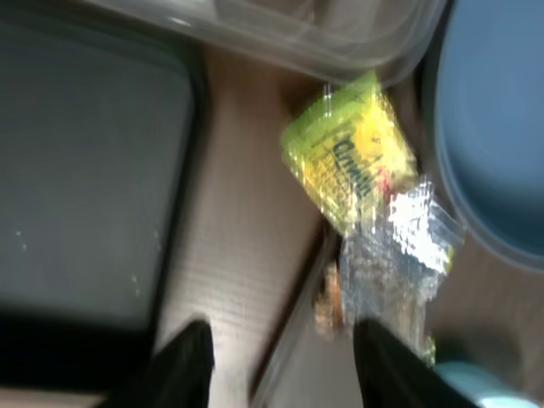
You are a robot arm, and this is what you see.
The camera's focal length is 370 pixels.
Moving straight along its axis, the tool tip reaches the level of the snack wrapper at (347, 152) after 109 millimeters.
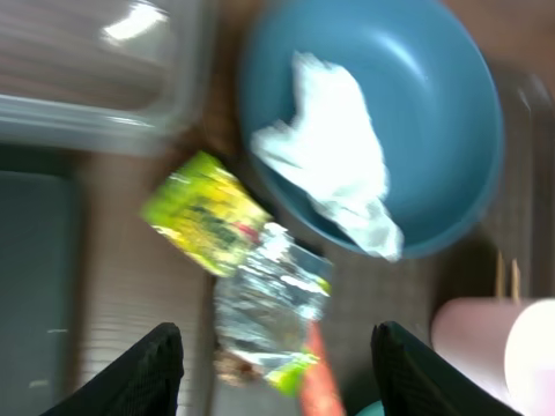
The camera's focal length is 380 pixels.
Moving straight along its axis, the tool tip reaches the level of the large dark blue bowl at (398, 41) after 262 millimeters.
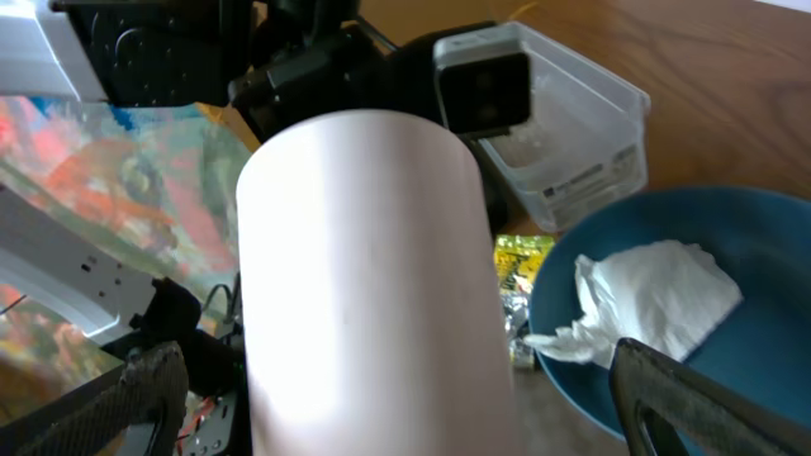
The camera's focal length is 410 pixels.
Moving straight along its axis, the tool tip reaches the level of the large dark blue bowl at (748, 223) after 197 millimeters.
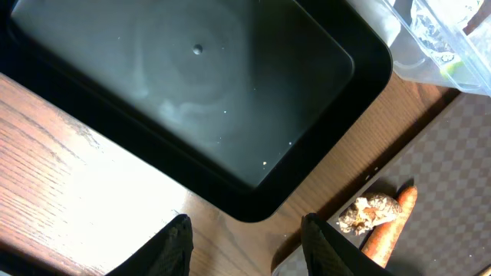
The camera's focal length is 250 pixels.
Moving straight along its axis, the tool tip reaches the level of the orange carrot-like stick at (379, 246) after 123 millimeters.
